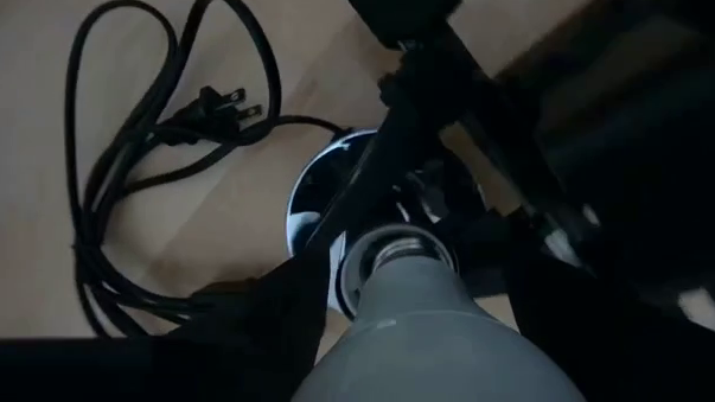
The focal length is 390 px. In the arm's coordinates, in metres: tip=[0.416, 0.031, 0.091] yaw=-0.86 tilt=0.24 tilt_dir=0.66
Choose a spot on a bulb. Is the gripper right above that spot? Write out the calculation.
Bulb: at (431, 330)
Going straight down, the gripper lands at: (415, 255)
Error right in the picture ≈ -0.002 m
Error up in the picture ≈ 0.002 m
Picture right, in the arm's axes = (cos(yaw), sin(yaw)) = (cos(-0.86), sin(-0.86)) = (0.652, -0.758)
Picture up, in the arm's axes = (-sin(yaw), cos(yaw)) = (0.758, 0.652)
Move = error right × picture right + error up × picture up = -0.002 × (0.652, -0.758) + 0.002 × (0.758, 0.652) = (0.000, 0.003) m
Goal = tip + move = (0.416, 0.031) + (0.000, 0.003) = (0.416, 0.034) m
Distance to move = √(0.000² + 0.003²) = 0.003 m
Lined up (within 0.02 m)? 0.003 < 0.02, so yes
